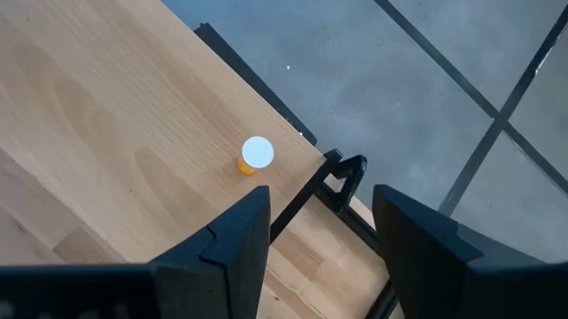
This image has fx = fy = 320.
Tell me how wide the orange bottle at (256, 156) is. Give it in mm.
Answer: 28 millimetres
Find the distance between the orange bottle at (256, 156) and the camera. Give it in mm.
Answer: 258 millimetres
